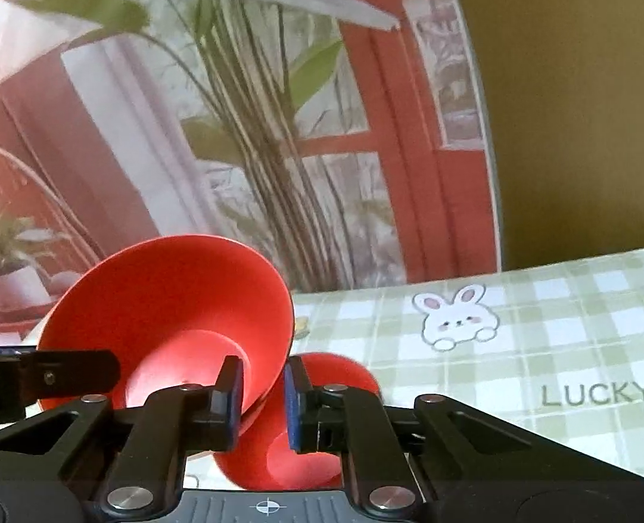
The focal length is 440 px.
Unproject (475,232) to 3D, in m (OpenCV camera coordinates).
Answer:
(0.161, -0.029, 0.448)

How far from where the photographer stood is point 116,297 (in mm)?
205

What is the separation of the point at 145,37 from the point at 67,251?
349mm

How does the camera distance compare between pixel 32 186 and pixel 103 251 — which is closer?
pixel 32 186

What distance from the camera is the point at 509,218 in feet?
1.544

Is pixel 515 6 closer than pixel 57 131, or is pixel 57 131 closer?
pixel 515 6

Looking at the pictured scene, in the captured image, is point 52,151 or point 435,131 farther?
point 52,151

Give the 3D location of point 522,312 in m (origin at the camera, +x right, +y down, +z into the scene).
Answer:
(0.183, 0.045, 0.377)

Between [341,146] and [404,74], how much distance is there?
9.6 centimetres

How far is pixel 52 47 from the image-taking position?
1.241ft

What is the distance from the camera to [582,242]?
461mm

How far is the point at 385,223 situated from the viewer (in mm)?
467

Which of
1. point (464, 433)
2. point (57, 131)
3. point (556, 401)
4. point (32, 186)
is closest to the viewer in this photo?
point (464, 433)

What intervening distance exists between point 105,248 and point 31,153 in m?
0.170

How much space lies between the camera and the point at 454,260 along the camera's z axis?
18.61 inches

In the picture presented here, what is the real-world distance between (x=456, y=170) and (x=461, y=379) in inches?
7.86

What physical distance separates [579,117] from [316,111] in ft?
0.901

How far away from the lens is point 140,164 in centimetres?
47.3

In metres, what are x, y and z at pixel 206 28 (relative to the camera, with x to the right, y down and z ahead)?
(-0.102, -0.219, 0.369)

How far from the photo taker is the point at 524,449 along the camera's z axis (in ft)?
0.227

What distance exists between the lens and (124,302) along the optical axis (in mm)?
206

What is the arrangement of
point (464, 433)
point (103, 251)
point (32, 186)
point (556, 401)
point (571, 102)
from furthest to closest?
point (103, 251), point (32, 186), point (571, 102), point (556, 401), point (464, 433)

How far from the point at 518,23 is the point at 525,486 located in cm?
43.1
